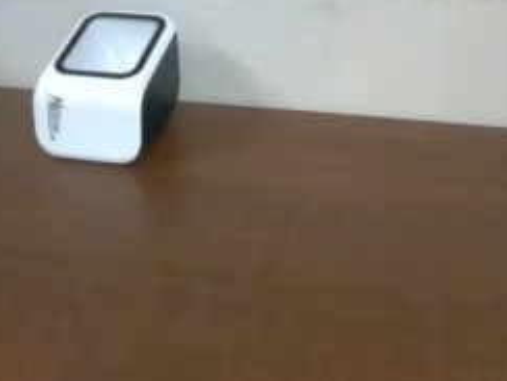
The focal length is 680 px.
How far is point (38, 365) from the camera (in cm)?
34.4
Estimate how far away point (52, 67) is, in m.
0.53
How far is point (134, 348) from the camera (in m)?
0.36
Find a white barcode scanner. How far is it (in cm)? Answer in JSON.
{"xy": [107, 88], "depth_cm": 51.4}
